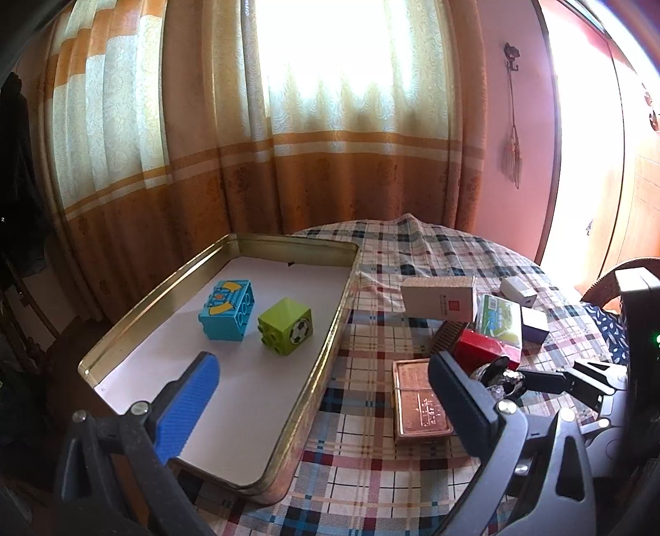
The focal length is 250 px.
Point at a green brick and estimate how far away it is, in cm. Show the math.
Location: (285, 325)
Edge pixels: (263, 343), (307, 307)
Apparent span = sqrt((307 - 263)^2 + (343 - 307)^2) = 57 px
Physical span: about 5.2 cm
Distance from the camera = focal length * physical span / apparent span = 250 * 5.2 / 57 = 22.8 cm
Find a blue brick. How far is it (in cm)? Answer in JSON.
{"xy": [226, 304], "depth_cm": 23.2}
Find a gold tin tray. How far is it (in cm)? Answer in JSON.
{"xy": [330, 342], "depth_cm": 18.1}
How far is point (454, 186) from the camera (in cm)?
61.3
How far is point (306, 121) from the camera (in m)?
0.626
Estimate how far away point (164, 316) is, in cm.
24.8
